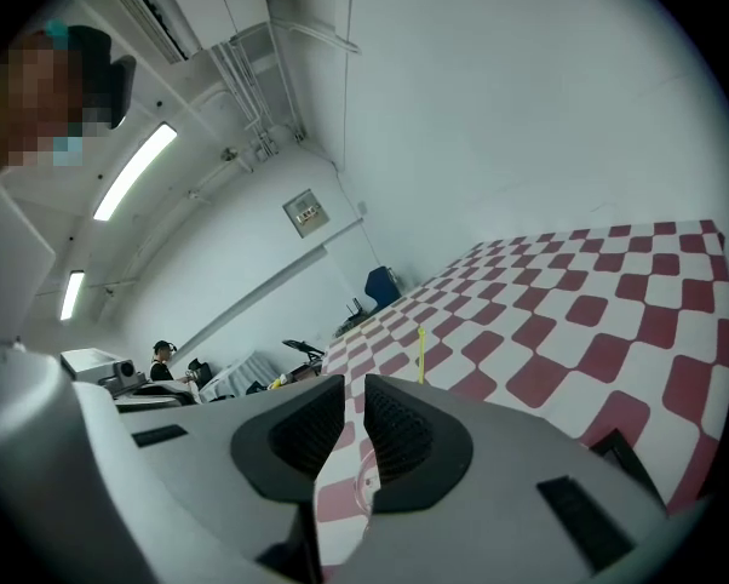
- Which one is more distant from the lens: the point at (217, 247) or the point at (407, 225)?
- the point at (217, 247)
- I need to know: is the point at (459, 153) nearer the camera than the point at (465, 377) is?
- no
- Looking at this photo, what's the depth of the point at (333, 153)?
- approx. 1.96 metres
- Nearer to camera: the point at (403, 218), or the point at (446, 370)?
- the point at (446, 370)
- Give the 3D distance separating the point at (403, 218) and the point at (407, 225).
- approx. 0.08 metres
- Any idea how far the point at (465, 377) is from the point at (459, 153)?
- approx. 0.88 metres
